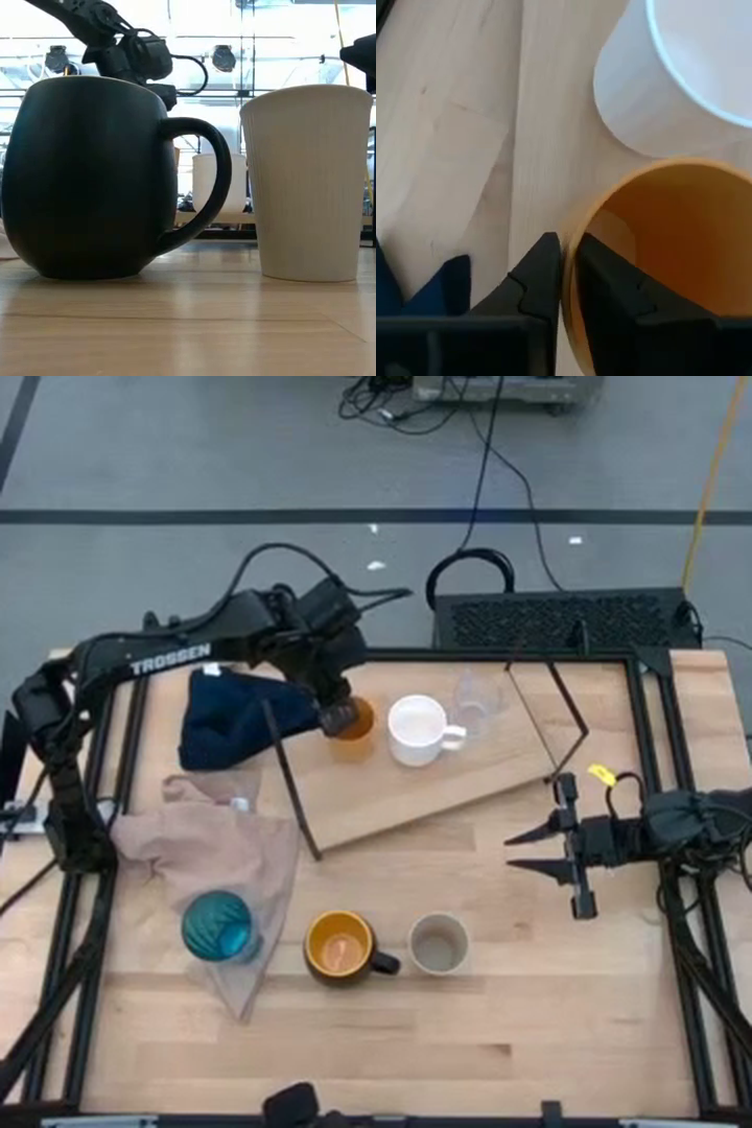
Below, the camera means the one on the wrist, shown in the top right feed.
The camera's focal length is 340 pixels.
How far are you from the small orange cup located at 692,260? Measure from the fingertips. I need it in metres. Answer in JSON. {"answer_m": 0.079}
